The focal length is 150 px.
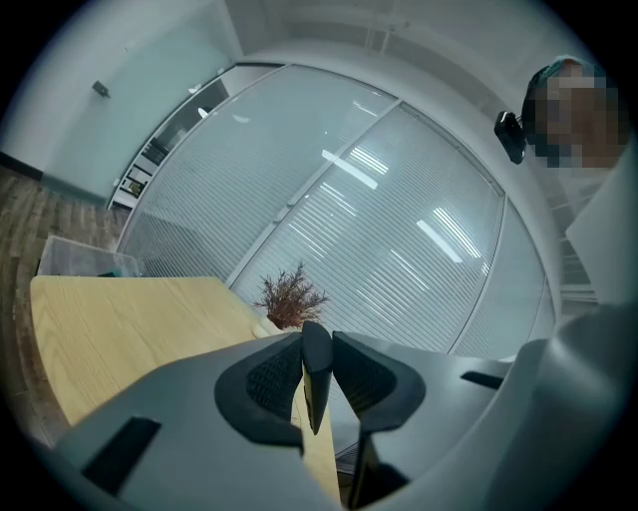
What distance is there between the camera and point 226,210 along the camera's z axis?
66.3 centimetres

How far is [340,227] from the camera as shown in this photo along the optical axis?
0.65 m

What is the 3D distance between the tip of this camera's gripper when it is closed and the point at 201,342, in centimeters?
34.7

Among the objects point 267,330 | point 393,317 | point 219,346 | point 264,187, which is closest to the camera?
point 219,346

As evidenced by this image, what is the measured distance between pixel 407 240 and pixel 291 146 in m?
0.76

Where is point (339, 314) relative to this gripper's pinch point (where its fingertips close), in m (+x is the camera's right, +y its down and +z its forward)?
(0.083, 0.196, 0.503)

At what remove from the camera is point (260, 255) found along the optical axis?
640 millimetres

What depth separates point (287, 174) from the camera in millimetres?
674

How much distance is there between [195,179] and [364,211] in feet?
3.19

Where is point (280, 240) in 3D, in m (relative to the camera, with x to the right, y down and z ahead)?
(-0.165, -0.073, 0.648)

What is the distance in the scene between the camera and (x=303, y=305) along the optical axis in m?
0.44

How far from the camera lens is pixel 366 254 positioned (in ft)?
2.09

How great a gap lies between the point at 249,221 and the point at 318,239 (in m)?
0.33

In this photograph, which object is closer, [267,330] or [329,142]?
[267,330]

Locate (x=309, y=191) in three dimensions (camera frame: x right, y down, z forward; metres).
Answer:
(-0.040, -0.305, 0.668)

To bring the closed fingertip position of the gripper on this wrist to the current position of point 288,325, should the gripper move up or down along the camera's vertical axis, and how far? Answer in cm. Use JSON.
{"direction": "down", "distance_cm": 17.2}

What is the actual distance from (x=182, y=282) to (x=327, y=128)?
1.00 m

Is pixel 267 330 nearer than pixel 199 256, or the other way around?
pixel 267 330

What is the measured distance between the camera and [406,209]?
0.65 m

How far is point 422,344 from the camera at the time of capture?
0.59m

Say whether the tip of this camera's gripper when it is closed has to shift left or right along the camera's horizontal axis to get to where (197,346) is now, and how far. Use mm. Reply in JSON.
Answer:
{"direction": "left", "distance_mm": 271}

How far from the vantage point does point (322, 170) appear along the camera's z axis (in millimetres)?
662

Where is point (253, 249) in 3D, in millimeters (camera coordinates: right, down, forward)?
(-284, -33, 633)

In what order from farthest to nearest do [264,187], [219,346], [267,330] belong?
1. [264,187]
2. [267,330]
3. [219,346]

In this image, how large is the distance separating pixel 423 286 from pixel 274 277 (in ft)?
2.23

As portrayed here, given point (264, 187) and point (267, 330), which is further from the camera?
point (264, 187)

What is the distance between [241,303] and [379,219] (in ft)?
2.33
